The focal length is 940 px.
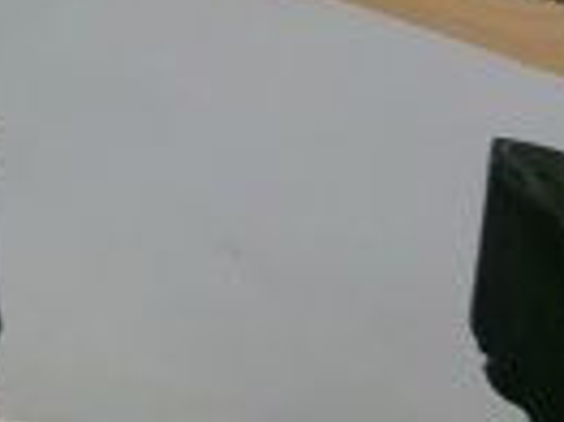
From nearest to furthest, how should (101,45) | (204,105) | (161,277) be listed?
(161,277) → (204,105) → (101,45)

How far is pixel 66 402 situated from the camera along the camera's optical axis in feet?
0.942

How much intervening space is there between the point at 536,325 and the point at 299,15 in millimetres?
381

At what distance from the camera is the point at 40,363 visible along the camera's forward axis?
29.8 centimetres

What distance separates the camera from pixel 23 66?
42.6 centimetres

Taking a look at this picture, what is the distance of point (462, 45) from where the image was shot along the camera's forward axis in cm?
44.0

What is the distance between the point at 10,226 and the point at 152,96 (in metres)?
0.095

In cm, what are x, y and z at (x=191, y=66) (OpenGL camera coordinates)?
(-4.2, 6.6, -42.5)

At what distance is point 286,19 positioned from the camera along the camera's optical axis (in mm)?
457

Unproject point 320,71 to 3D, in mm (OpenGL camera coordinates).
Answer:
(16, 63, -424)

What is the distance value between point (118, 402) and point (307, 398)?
0.058m

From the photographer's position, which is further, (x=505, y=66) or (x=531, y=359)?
(x=505, y=66)

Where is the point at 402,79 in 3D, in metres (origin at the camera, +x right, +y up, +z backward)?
(0.052, 0.058, -0.420)

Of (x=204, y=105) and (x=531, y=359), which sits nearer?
(x=531, y=359)

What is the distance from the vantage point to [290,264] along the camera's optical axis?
1.095 ft

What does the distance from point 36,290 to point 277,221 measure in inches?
3.59

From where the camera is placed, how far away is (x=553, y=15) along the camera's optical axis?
0.493 metres

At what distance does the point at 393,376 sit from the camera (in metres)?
0.299

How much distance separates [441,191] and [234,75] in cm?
11.3

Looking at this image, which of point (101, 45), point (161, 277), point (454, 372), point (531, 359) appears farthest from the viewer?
point (101, 45)

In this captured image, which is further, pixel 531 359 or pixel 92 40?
pixel 92 40

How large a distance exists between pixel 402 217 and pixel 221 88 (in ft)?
0.355

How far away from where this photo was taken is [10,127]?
391 millimetres
